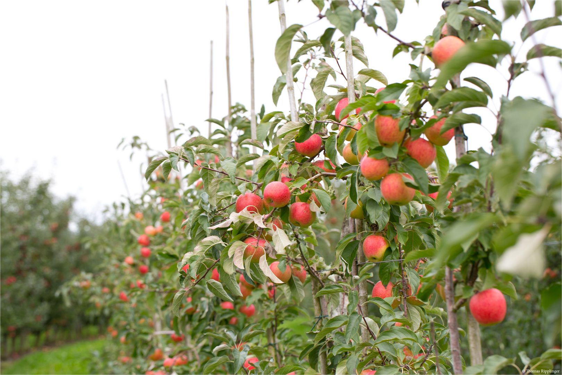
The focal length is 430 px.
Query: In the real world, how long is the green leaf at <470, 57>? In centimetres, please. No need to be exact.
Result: 13
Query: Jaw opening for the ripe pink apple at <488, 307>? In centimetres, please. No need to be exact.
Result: 6
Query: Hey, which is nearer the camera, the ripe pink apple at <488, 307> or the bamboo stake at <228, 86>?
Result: ripe pink apple
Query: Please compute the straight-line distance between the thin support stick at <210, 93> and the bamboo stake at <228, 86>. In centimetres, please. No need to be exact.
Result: 27
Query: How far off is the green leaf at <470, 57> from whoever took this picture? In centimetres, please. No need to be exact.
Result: 63
